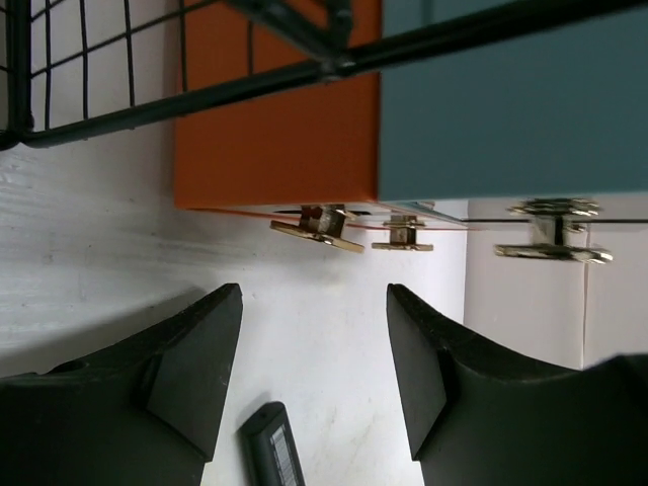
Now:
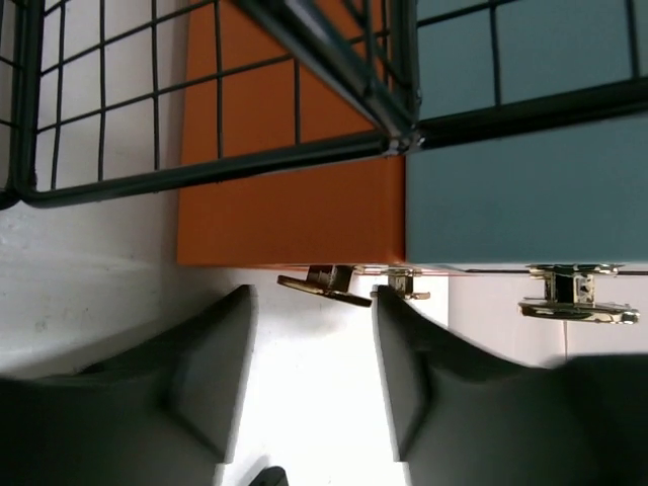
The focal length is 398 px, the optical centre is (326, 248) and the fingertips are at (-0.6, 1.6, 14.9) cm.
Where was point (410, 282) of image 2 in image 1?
[412, 234]
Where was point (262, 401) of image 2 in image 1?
[264, 342]
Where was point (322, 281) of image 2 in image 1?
[313, 226]
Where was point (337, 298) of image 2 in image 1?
[328, 242]
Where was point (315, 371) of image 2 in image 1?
[318, 318]
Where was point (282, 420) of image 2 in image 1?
[284, 361]
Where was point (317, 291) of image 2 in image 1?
[307, 235]
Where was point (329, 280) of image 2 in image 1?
[319, 226]
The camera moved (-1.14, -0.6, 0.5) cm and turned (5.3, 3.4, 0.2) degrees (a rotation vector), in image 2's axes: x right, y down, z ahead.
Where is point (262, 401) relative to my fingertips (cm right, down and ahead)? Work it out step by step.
In image 1: (264, 342)
Lens distortion: small
Without the rotation = (264, 342) rotated by (-5.3, -3.4, -0.2) degrees = (238, 383)
Parallax in x = 238 - 262 = -24 px
Pixels from centre = 238 - 326 = -88 px
Depth = (focal length * move right - pixels from centre * move ahead) / parallax = (398 * (-1.14) - (-88) * 0.5) / (-24) = (-453.72 - (-44)) / (-24) = -409.72 / (-24) = 17.1 cm
Right of the camera = (x - centre x) * depth / focal length = (262 - 326) * 17.1 / 398 = -2.7 cm
Down from the camera = (y - centre y) * depth / focal length = (401 - 248) * 17.1 / 398 = 6.6 cm
Offset = (right, down, depth) - fingertips = (-2.7, 6.6, 17.1) - (-0.6, 1.6, 14.9) = (-2.1, 5.0, 2.2) cm
Is that point where the fingertips would close? no
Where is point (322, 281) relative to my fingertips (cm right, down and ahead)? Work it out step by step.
In image 1: (313, 226)
Lens distortion: small
Without the rotation = (313, 226) rotated by (-5.3, -3.4, -0.2) degrees = (289, 263)
Parallax in x = 289 - 322 = -33 px
Pixels from centre = 289 - 326 = -37 px
Depth = (focal length * move right - pixels from centre * move ahead) / parallax = (398 * (-1.14) - (-37) * 0.5) / (-33) = (-453.72 - (-18.5)) / (-33) = -435.22 / (-33) = 13.2 cm
Right of the camera = (x - centre x) * depth / focal length = (322 - 326) * 13.2 / 398 = -0.1 cm
Down from the camera = (y - centre y) * depth / focal length = (281 - 248) * 13.2 / 398 = 1.1 cm
Offset = (right, down, depth) - fingertips = (-0.1, 1.1, 13.2) - (-0.6, 1.6, 14.9) = (0.5, -0.5, -1.7) cm
Is that point where the fingertips would close? maybe
